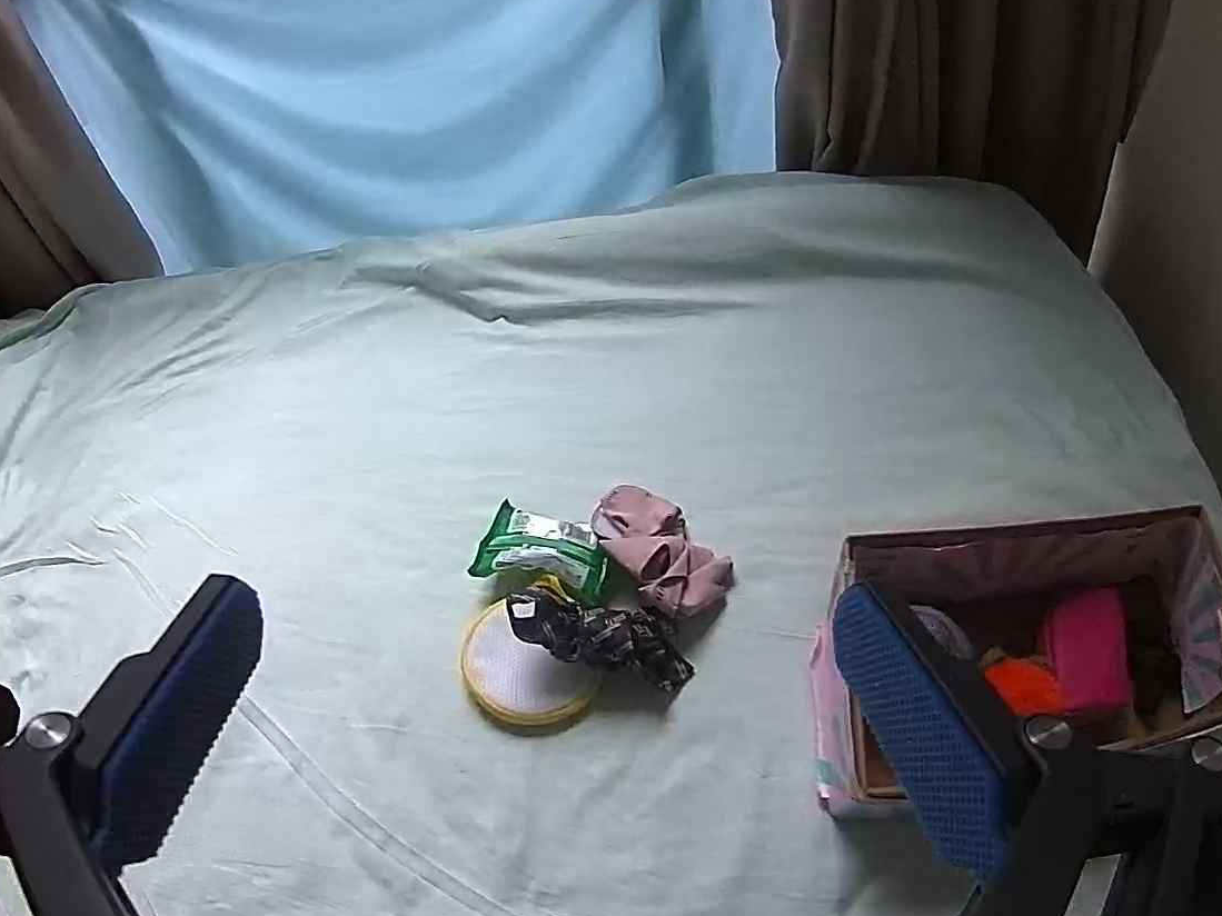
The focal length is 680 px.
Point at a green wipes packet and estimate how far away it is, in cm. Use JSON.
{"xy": [518, 541], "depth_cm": 48.5}
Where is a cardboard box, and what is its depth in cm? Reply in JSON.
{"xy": [1000, 576], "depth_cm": 36.7}
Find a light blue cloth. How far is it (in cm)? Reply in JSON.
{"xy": [499, 5], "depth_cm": 83.0}
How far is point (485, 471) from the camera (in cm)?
58.1
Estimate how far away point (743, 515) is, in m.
0.499
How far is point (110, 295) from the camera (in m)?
0.923
